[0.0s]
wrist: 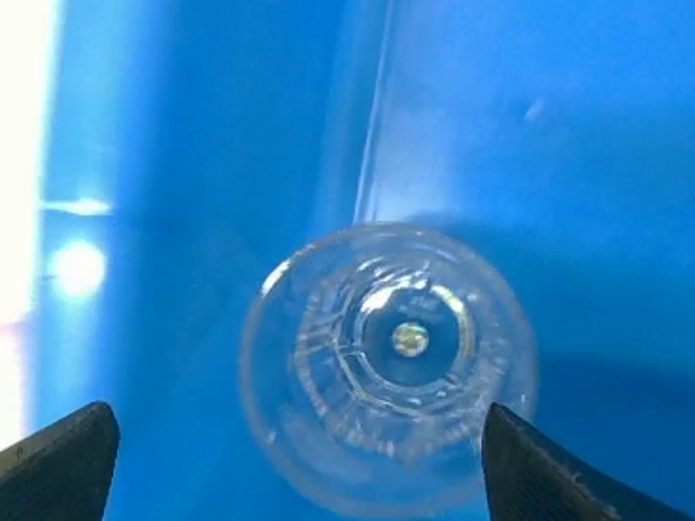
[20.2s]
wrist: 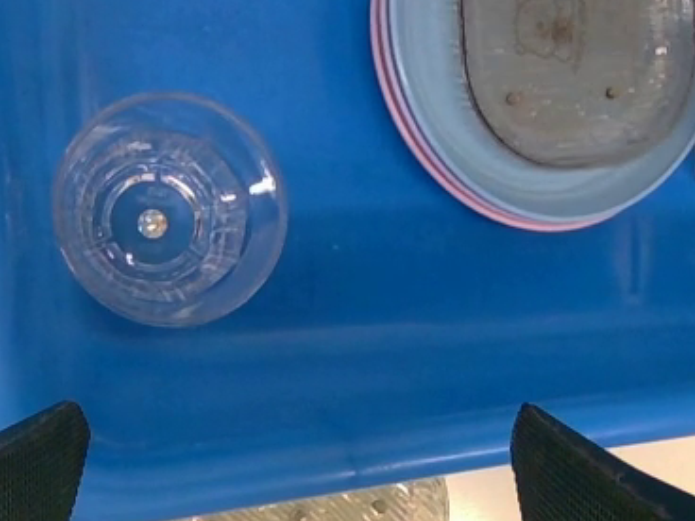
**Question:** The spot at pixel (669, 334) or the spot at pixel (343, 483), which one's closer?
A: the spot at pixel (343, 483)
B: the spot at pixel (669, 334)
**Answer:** A

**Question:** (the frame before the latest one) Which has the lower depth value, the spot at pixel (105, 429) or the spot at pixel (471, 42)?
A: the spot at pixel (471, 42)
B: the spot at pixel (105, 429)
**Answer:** B

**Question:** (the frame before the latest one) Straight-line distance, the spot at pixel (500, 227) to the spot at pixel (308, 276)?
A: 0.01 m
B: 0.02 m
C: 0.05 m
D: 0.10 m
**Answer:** D

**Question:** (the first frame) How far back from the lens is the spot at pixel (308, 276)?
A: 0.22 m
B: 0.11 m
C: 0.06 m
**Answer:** A

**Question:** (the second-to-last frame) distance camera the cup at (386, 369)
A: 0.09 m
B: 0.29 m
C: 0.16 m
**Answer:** B

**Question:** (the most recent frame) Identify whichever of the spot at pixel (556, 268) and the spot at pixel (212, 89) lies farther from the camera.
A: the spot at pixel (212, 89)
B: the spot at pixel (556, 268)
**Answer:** B

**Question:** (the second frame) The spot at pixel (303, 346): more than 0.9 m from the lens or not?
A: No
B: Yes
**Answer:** A

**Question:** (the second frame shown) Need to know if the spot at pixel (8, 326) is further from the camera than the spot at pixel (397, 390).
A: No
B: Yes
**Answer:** A

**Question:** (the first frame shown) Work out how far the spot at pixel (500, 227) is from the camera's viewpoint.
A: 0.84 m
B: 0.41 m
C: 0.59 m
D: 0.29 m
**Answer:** D

